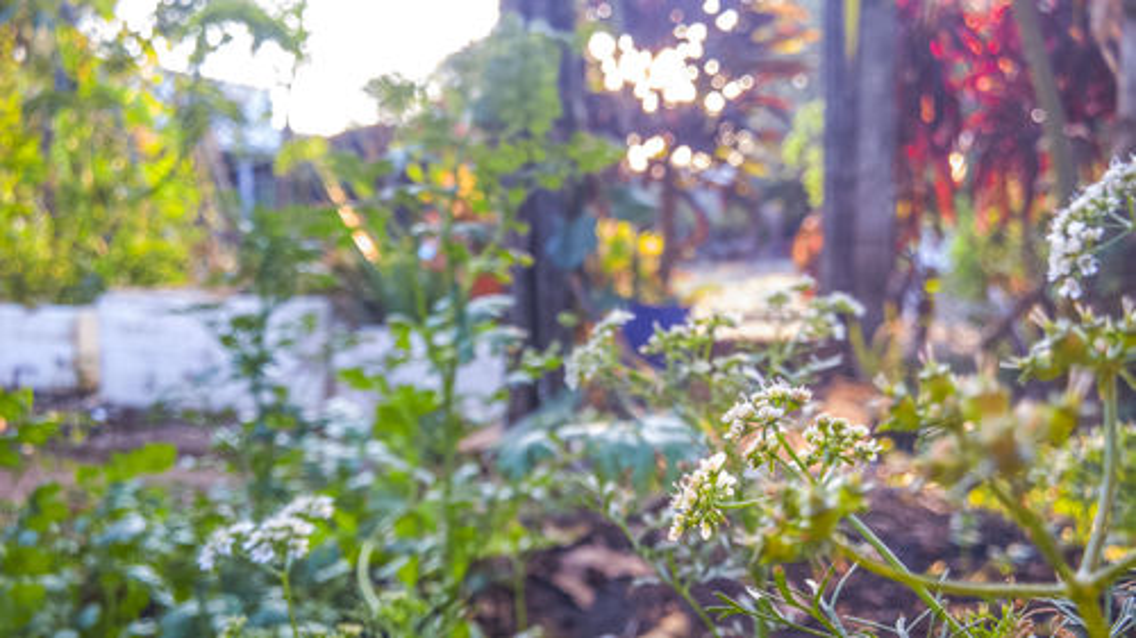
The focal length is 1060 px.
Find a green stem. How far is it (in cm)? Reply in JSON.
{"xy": [953, 584], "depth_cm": 26.4}
